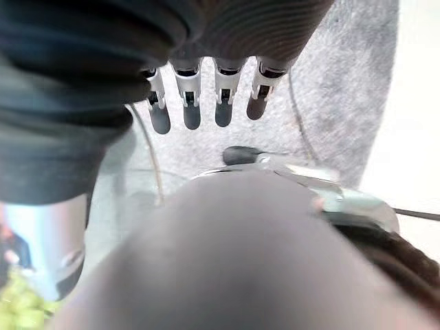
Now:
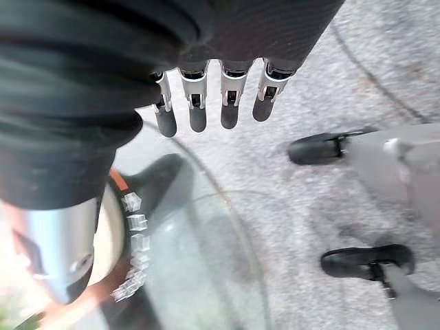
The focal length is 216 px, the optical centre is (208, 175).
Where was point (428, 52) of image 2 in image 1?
[342, 114]
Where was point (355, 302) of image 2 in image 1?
hidden
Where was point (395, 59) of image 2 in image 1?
[321, 110]
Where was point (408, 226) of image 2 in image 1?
hidden
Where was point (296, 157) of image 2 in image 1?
[227, 159]
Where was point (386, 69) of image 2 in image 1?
[312, 116]
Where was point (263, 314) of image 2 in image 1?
hidden
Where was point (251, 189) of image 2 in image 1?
[183, 175]
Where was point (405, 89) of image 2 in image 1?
[318, 135]
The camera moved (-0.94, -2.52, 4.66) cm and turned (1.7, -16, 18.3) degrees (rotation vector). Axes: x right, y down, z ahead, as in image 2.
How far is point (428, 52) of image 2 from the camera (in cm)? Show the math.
Match in image 1: (342, 114)
Lens distortion: too large to triangulate
Depth by eye ≈ 44.6 cm
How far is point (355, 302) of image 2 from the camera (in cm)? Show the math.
Match in image 1: hidden, so can't triangulate
Depth by eye ≈ 57.9 cm
